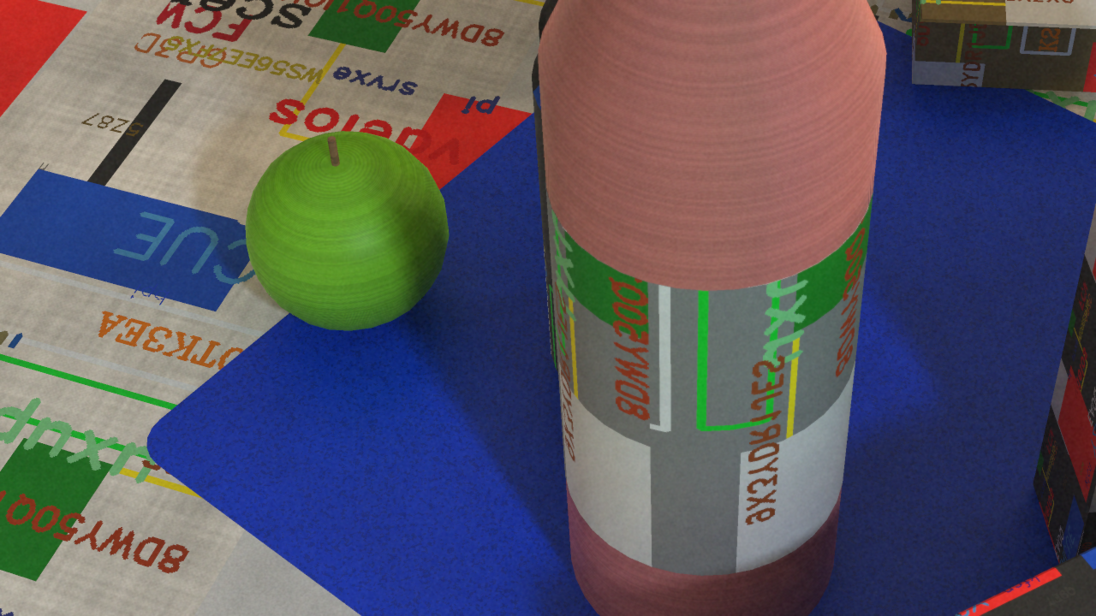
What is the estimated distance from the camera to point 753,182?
410 mm

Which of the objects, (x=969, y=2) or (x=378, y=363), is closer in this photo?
(x=378, y=363)

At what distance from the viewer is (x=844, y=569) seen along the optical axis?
0.562m

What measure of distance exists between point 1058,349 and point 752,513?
163mm

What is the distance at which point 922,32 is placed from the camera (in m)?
0.679

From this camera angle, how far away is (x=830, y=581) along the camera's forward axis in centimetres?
56.0

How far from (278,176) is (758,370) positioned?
8.04 inches

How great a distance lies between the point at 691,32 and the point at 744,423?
0.112 meters

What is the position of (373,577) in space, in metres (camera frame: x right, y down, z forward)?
(-0.050, 0.077, 0.568)

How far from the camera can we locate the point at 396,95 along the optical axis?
0.707m

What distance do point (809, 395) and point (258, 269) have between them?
20.7 centimetres

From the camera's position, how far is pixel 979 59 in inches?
26.96

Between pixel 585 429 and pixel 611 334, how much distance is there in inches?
1.82

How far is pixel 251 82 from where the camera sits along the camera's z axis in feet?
2.348

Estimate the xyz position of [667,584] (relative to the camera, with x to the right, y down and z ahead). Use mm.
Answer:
(32, 73, 522)

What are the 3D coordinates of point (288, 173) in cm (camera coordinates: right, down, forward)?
(-7.9, -4.1, 60.1)

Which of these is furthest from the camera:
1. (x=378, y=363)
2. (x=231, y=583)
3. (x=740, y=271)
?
(x=378, y=363)

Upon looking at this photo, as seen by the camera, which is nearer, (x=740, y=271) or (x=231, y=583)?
(x=740, y=271)

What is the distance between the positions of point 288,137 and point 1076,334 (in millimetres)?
297

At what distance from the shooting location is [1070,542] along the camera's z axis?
545 millimetres

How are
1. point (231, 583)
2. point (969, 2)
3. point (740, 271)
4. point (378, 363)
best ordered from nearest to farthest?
point (740, 271), point (231, 583), point (378, 363), point (969, 2)

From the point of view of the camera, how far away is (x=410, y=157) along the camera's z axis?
613 mm
